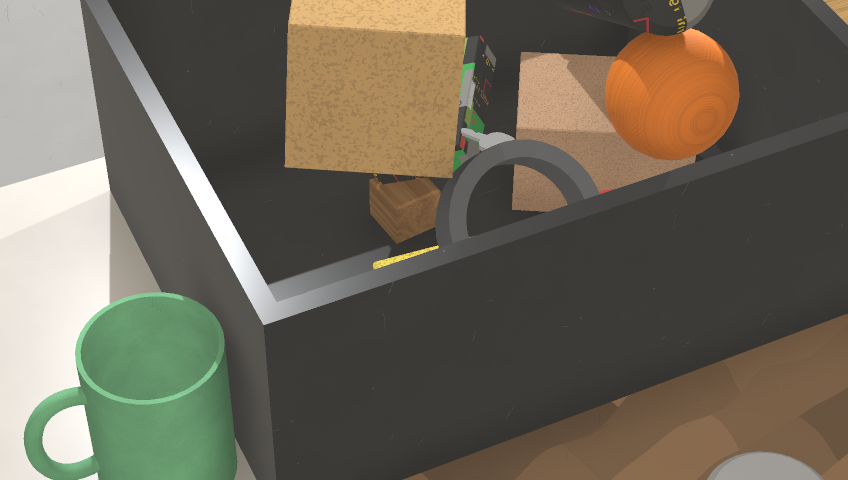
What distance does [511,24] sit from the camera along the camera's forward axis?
1274 millimetres

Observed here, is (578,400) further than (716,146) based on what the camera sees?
No

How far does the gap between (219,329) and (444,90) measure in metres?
0.181

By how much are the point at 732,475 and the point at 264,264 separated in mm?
381

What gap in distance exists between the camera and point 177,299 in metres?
1.019

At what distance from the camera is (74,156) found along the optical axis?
1441 mm

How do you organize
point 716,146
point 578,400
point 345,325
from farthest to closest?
point 716,146, point 578,400, point 345,325

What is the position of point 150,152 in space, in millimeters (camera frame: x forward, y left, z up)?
(1056, 156, 50)

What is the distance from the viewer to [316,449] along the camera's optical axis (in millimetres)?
1007

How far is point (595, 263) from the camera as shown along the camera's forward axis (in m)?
1.005

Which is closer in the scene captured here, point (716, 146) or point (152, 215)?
point (152, 215)

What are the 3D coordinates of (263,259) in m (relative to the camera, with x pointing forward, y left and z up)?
(1.181, 0.103, -0.012)

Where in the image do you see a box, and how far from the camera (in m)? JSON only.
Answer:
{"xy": [374, 85], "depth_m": 1.023}

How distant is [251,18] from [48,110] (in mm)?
294

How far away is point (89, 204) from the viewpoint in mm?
1220

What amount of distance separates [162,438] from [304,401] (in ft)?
0.265

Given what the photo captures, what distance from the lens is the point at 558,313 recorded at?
1.021m

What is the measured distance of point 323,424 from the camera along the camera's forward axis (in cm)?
99.4
